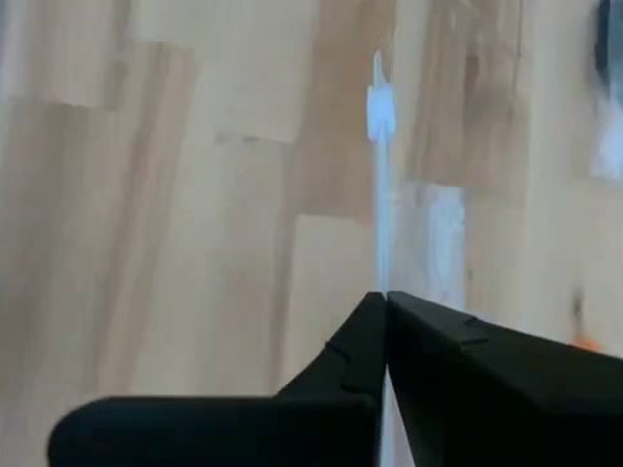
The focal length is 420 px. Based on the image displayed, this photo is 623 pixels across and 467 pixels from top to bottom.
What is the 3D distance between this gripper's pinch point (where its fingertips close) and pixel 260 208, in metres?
0.114

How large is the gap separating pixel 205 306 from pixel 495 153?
176 mm

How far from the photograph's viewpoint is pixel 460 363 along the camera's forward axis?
62 millimetres

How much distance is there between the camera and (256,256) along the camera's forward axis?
20.7 cm

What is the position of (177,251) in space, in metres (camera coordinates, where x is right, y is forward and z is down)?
(-0.062, 0.201, 0.008)

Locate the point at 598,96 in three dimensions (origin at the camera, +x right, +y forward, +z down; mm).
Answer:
(179, 247, -85)

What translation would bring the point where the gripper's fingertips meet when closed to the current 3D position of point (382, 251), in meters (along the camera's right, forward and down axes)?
(0.018, 0.110, -0.010)

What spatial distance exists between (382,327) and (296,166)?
14.4 centimetres

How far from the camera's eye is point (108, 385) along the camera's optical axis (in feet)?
0.629

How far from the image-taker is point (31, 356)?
7.39 inches

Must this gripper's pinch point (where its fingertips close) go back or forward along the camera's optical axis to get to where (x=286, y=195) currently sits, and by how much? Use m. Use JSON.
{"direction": "forward", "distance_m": 0.103}

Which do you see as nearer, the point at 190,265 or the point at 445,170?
the point at 190,265

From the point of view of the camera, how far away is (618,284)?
0.241 m

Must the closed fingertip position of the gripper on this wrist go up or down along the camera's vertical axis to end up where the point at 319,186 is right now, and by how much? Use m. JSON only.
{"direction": "up", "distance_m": 0.043}

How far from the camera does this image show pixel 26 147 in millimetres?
193

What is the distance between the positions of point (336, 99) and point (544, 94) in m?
0.129

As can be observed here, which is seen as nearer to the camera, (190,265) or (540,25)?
(190,265)

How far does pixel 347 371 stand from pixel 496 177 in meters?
0.203

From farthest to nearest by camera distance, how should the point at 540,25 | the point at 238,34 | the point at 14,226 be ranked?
the point at 540,25 > the point at 238,34 > the point at 14,226

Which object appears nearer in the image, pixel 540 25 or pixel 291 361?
pixel 291 361

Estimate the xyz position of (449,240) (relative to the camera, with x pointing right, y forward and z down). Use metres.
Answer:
(0.076, 0.224, 0.004)

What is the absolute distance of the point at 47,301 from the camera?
0.190 metres

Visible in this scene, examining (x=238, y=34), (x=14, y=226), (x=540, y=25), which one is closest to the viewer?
(x=14, y=226)

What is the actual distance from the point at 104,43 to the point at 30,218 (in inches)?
3.40

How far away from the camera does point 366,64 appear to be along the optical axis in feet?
0.731

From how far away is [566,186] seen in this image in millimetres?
239

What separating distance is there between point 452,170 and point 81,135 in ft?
0.605
